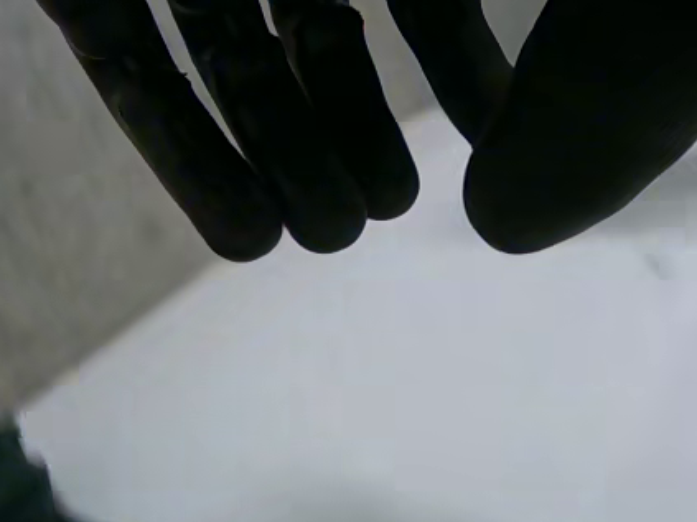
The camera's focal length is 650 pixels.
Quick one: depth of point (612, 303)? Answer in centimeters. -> About 32.7 centimeters from the camera.
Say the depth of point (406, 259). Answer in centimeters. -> I'd estimate 49.6 centimeters.
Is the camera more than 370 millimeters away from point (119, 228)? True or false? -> True
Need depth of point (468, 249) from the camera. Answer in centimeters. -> That's 46.2 centimeters.
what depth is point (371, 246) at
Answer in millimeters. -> I'd say 556 millimeters.
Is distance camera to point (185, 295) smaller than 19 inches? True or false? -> False
